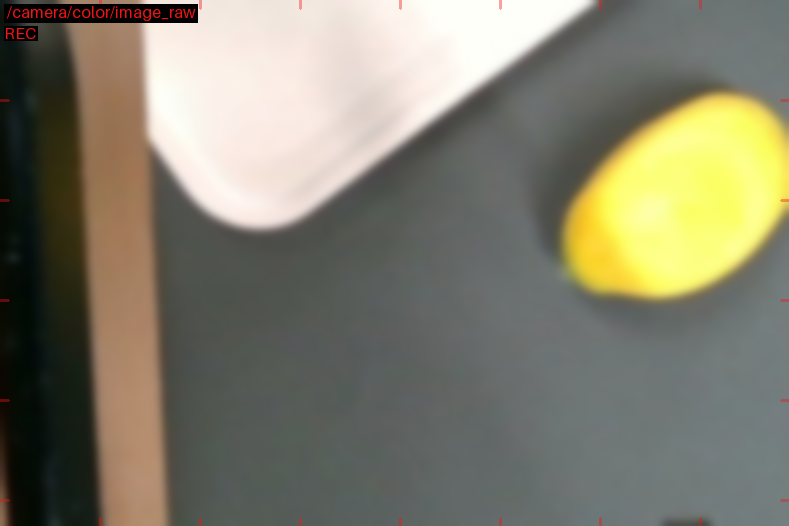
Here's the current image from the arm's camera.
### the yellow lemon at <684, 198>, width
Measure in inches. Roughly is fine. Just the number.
2

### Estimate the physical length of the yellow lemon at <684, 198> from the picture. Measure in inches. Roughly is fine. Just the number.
3

